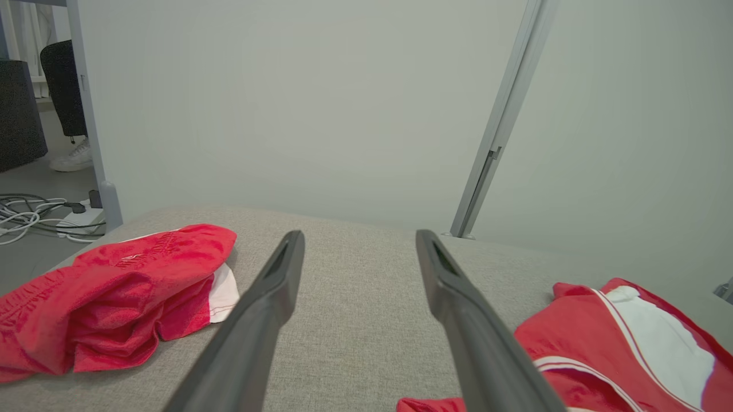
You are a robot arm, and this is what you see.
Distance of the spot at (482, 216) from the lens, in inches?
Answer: The depth is 31.1 in.
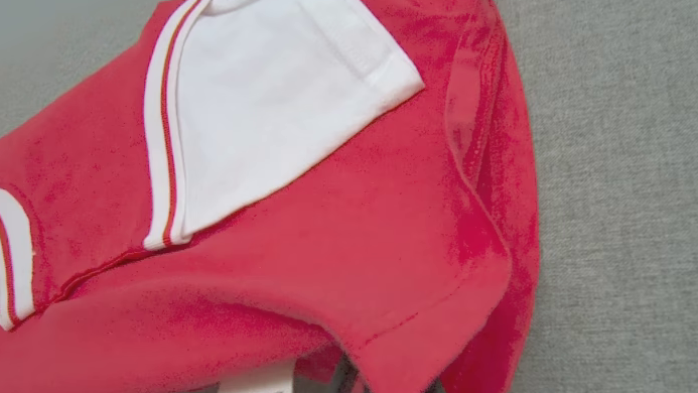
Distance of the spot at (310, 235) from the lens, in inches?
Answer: The depth is 7.5 in.
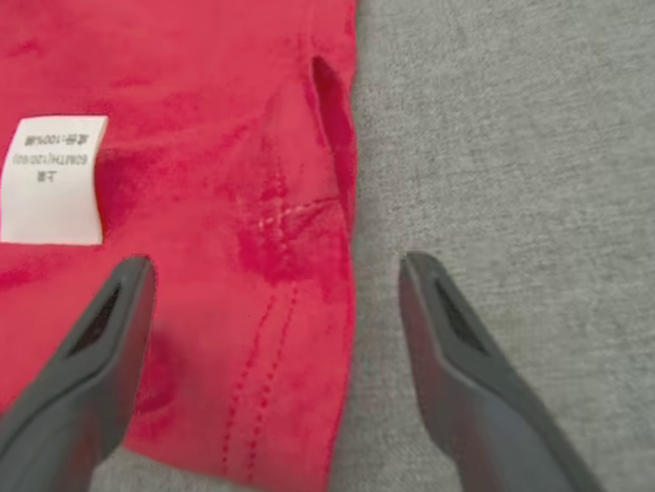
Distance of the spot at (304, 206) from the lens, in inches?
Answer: The depth is 4.9 in.
